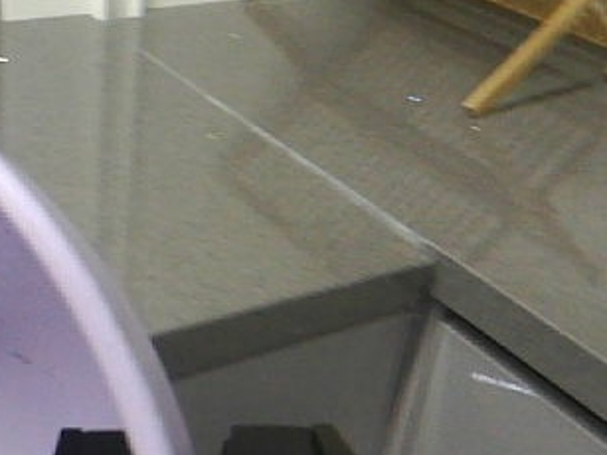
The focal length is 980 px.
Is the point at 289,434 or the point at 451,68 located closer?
the point at 289,434

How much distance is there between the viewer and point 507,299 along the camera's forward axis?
72.9 centimetres

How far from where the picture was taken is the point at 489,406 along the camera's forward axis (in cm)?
77.7

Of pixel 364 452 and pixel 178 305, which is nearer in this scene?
pixel 178 305

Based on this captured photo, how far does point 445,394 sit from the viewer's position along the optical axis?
81.3cm

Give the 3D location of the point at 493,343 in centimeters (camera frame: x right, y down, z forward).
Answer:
(14.3, 8.8, 76.2)

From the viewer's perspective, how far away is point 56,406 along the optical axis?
13.8cm

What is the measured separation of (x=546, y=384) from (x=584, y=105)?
45.2 cm

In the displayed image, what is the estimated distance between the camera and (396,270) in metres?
0.749

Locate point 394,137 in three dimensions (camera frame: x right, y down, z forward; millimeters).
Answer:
(87, -87, 962)

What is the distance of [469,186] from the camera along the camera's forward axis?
2.892 ft

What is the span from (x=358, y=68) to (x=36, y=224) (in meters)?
1.055

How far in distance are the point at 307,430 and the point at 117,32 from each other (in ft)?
3.552

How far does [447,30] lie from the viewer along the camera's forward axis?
1269mm

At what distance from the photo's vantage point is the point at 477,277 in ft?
2.454

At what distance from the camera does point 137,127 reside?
921mm

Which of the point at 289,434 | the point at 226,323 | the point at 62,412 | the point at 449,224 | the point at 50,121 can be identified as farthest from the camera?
the point at 50,121

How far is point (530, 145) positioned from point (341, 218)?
0.258 meters

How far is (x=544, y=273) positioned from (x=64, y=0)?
0.693 metres

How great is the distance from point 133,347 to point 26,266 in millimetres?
43

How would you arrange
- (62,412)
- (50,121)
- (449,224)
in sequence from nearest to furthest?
(62,412), (449,224), (50,121)

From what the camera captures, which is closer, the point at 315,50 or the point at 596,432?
the point at 596,432

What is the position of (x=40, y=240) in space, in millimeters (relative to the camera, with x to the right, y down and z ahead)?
(-24, 1, 90)
